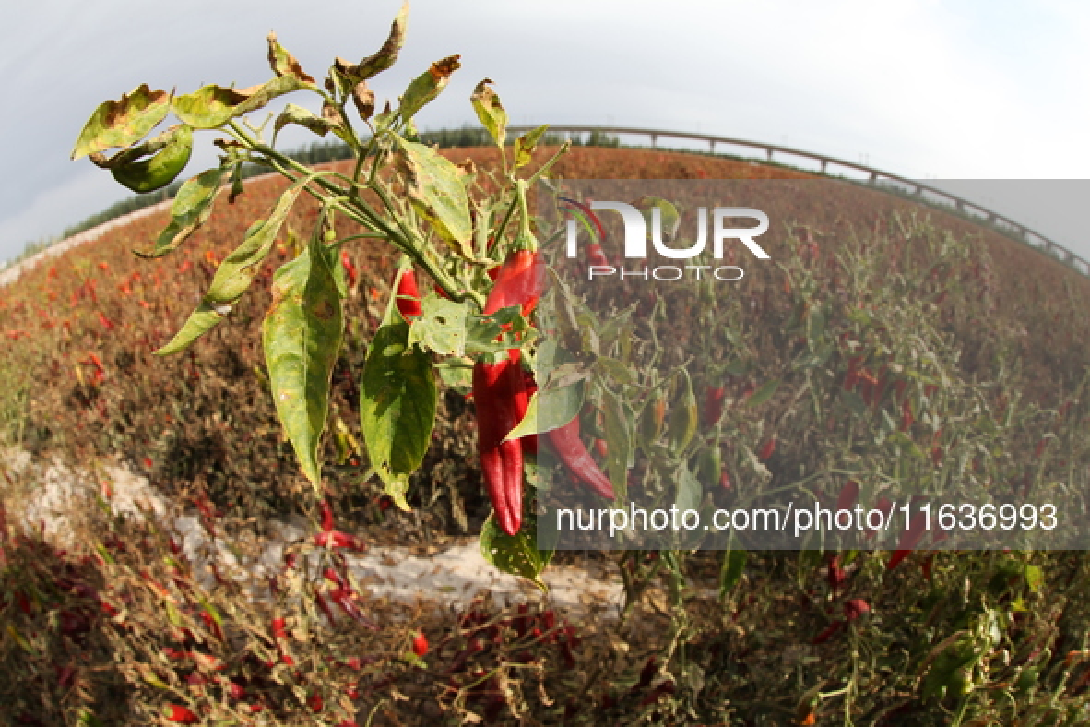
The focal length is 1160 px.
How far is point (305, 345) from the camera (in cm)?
46.1
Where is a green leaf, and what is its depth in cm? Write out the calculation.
Location: (303, 349)
Edge pixels: (303, 473), (310, 242)
Span in the image = sqrt((310 - 303)**2 + (473 - 242)**2) = 231 px
Real span ~ 9.1 cm
Depth = focal length * real span / span in the image = 1160 * 9.1 / 231 = 45.7 cm
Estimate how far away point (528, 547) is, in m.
0.578
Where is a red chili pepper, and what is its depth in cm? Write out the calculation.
Location: (506, 393)
Edge pixels: (502, 526), (517, 250)
Span in the image = sqrt((517 - 502)**2 + (526 - 250)**2) = 276 px
Real span ~ 13.1 cm
Depth = focal length * real span / span in the image = 1160 * 13.1 / 276 = 55.1 cm
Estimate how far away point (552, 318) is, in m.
0.566
